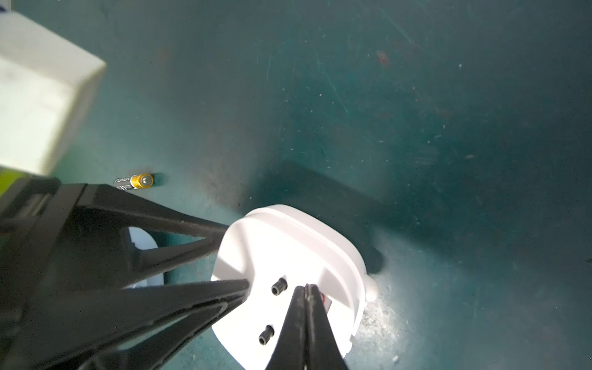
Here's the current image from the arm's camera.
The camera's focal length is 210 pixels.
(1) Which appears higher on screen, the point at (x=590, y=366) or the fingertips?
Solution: The fingertips.
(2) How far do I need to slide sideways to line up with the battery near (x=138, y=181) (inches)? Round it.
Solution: 7 in to the left.
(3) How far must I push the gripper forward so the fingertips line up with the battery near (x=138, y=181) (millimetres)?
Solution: 127 mm.
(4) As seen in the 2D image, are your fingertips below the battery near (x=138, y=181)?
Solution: Yes.
